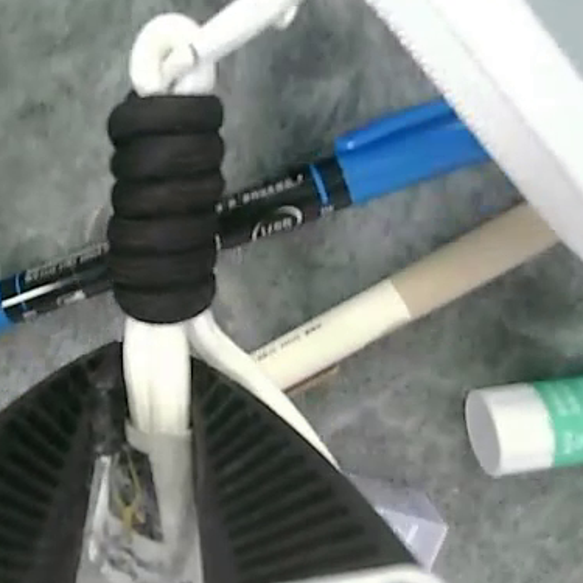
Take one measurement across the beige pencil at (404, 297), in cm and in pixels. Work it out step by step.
Real size ~ 1.1 cm
Edge pixels: (392, 275), (416, 317)
Size in the image = sqrt((416 - 392)**2 + (317 - 275)**2) = 48 px
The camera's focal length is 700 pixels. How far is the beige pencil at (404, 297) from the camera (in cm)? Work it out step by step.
Depth = focal length * real size / size in the image = 700 * 1.1 / 48 = 16.0 cm
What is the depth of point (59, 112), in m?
0.145
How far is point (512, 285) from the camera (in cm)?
16.0
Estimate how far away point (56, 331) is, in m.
0.160
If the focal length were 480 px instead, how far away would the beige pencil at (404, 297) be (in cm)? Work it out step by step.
Depth = focal length * real size / size in the image = 480 * 1.1 / 48 = 11.0 cm
